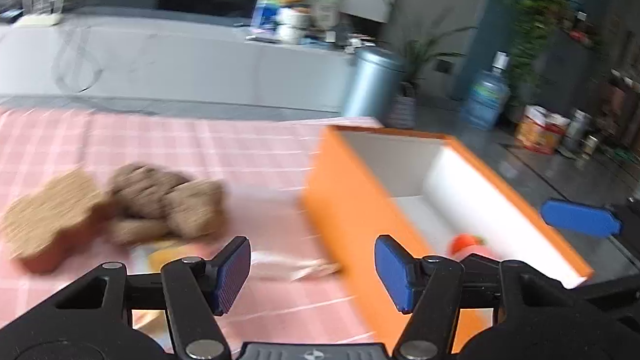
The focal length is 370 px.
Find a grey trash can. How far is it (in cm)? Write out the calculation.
Pixel: (378, 74)
Edge pixels: (351, 79), (396, 91)
Size in pixels = √((396 - 351)² + (91 - 79)²) = 47 px
Physical size ≈ 22.3 cm
Depth = focal length · physical size / size in pixels = 370 · 22.3 / 47 = 175.6 cm
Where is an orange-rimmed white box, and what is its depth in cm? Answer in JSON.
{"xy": [421, 189], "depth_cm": 55.7}
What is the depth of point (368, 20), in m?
1.966
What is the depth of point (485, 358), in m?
0.054
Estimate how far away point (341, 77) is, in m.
1.815
